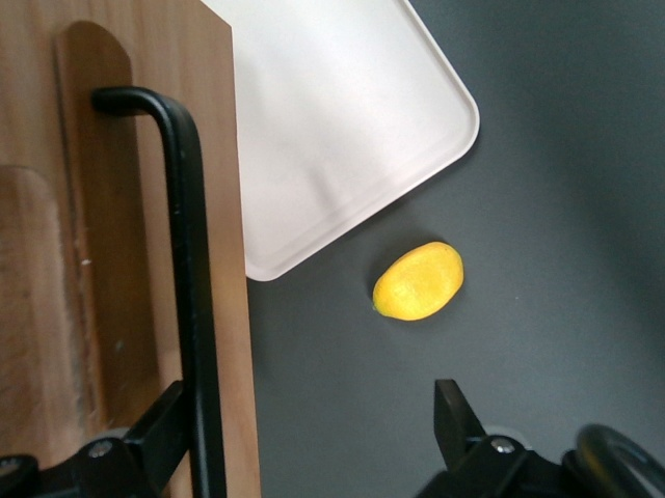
Operator: nearer the camera? the point at (164,127) or the point at (297,479)
Robot: the point at (164,127)
Operator: nearer the camera? the point at (20,407) or the point at (424,23)
Robot: the point at (20,407)
Operator: nearer the camera? the point at (495,20) or the point at (24,420)
Robot: the point at (24,420)
Operator: What depth does the camera see the point at (552,365) at (millimetres)? No need to be exact.
Robot: 349 millimeters
